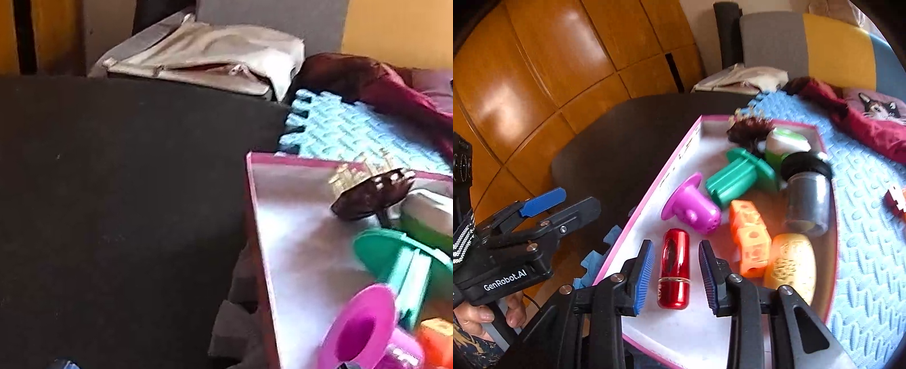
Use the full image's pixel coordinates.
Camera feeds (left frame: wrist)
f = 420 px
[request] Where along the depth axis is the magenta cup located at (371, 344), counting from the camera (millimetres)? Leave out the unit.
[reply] 167
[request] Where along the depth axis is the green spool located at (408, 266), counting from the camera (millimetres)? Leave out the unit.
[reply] 219
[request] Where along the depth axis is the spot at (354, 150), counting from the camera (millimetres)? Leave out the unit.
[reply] 411
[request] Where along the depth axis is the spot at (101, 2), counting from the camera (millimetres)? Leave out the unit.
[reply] 1337
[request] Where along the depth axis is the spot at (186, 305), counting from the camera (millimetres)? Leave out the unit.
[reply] 242
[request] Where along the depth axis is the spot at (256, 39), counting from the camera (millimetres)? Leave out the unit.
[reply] 778
